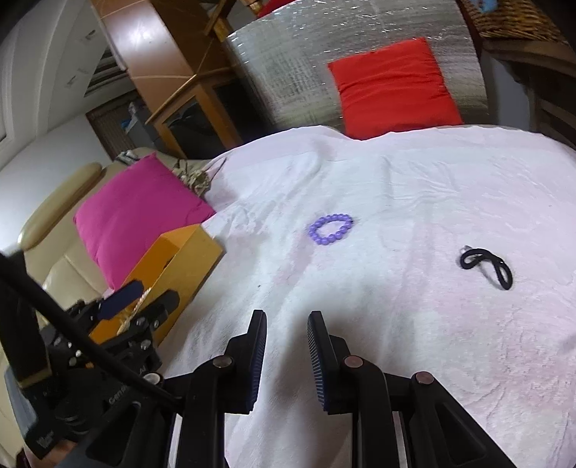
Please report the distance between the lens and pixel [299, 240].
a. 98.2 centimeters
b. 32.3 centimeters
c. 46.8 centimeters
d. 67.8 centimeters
b
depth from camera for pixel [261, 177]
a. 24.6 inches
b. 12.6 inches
a
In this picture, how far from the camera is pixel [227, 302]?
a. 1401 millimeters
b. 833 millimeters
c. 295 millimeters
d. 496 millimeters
c
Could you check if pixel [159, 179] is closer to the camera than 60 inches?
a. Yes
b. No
a
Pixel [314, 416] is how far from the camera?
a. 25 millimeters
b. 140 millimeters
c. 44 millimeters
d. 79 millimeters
b
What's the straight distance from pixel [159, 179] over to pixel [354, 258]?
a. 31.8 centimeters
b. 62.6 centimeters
b
